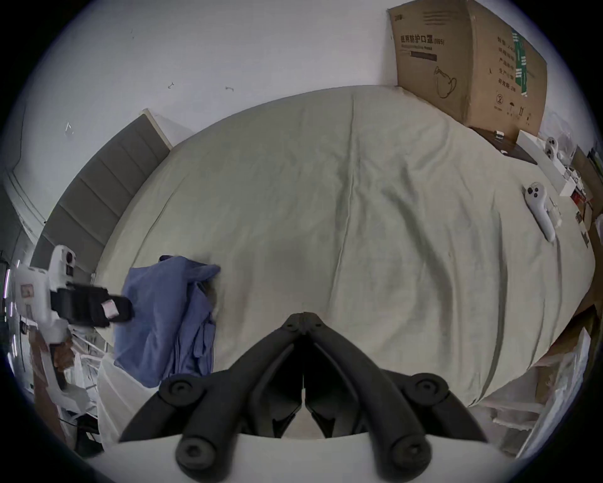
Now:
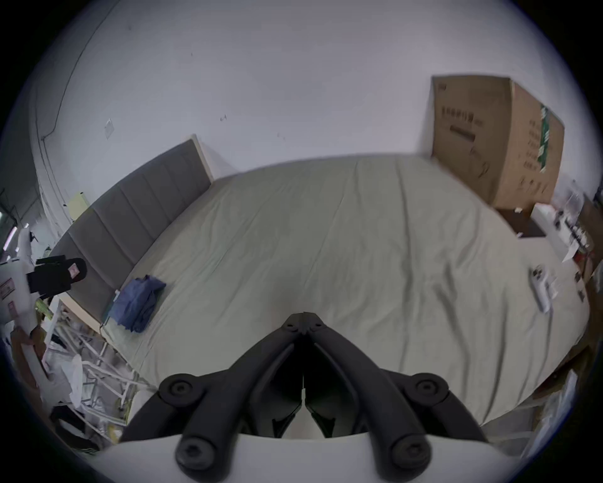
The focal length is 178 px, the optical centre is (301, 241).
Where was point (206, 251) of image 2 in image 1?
[153, 208]
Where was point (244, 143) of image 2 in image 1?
[194, 104]
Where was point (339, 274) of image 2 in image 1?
[260, 193]
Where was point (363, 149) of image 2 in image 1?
[318, 85]
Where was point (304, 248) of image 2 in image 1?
[231, 177]
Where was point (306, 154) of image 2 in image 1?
[257, 100]
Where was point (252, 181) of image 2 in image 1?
[204, 136]
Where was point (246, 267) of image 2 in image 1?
[179, 210]
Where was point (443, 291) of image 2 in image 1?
[396, 195]
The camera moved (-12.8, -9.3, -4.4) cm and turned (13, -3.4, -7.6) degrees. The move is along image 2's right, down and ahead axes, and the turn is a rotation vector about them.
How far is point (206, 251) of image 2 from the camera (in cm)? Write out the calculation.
Same point in image 1: (153, 208)
Lens distortion: too large to triangulate
Depth ≈ 52.5 cm
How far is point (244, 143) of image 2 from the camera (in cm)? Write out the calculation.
Same point in image 1: (194, 104)
Lens distortion: too large to triangulate
Depth ≈ 100.0 cm
